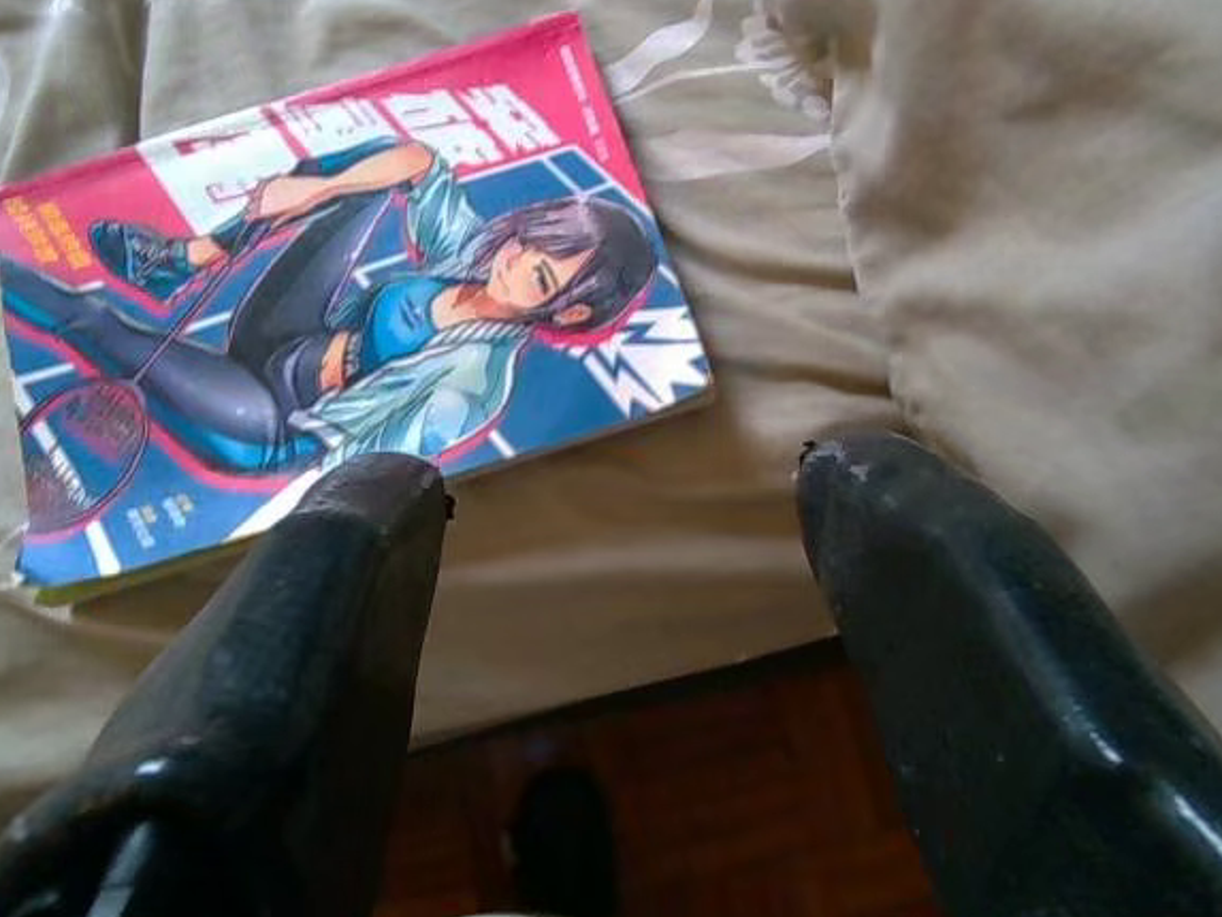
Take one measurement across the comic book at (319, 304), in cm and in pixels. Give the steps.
Actual span ≈ 20.2 cm
Edges: (15, 399), (646, 203)
Span in pixels = √((646 − 15)² + (399 − 203)²) = 661 px
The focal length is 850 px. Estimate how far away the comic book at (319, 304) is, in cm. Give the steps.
Distance from the camera = focal length × actual span ÷ span in pixels = 850 × 20.2 ÷ 661 = 26.0 cm
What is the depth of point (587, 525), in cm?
24.8
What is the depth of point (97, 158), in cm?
27.4
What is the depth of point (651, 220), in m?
0.26
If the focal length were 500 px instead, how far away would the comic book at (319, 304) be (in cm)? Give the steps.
Distance from the camera = focal length × actual span ÷ span in pixels = 500 × 20.2 ÷ 661 = 15.3 cm
